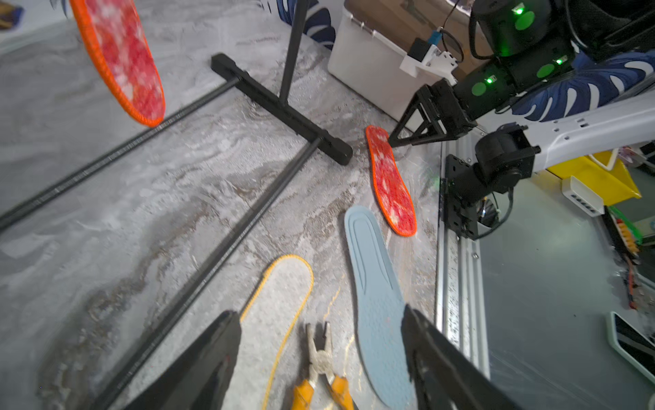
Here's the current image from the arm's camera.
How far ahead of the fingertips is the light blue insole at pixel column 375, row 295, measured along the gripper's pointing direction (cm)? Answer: 16.8 cm
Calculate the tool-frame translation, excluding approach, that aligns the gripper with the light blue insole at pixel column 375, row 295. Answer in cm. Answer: 7.6 cm right, then 17.9 cm down
